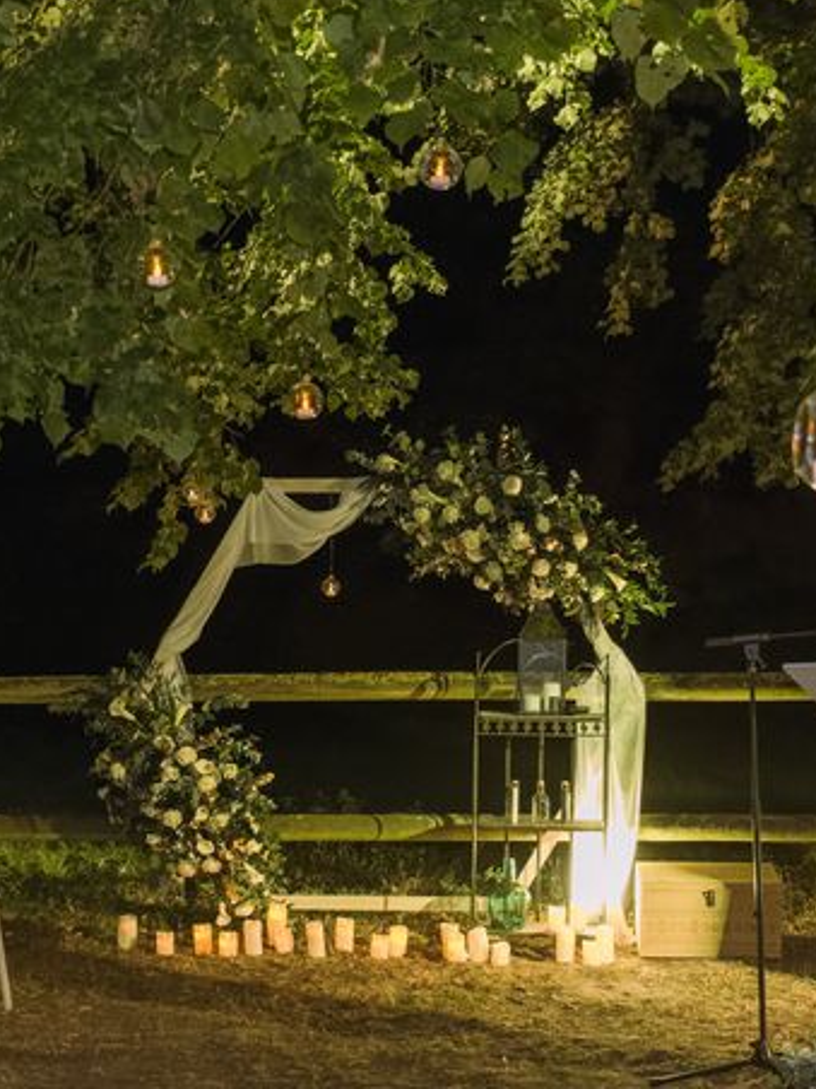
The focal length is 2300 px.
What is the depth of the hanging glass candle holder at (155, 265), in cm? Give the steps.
Opposite edges: (155, 241), (159, 289)
Physical size ≈ 12.2 cm
Apparent size = sqrt((159 - 155)^2 + (289 - 241)^2) = 48 px
Depth = focal length * physical size / apparent size = 2300 * 12.2 / 48 = 584.6 cm
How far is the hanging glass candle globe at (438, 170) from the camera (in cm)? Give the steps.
Opposite edges: (441, 142), (441, 192)
Physical size ≈ 13.0 cm
Apparent size = 192 - 142 = 50 px
Depth = focal length * physical size / apparent size = 2300 * 13.0 / 50 = 598.0 cm
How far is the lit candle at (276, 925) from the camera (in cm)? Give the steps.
Opposite edges: (275, 897), (280, 953)
Physical size ≈ 21.5 cm
Apparent size = sqrt((280 - 275)^2 + (953 - 897)^2) = 56 px
Depth = focal length * physical size / apparent size = 2300 * 21.5 / 56 = 883.0 cm
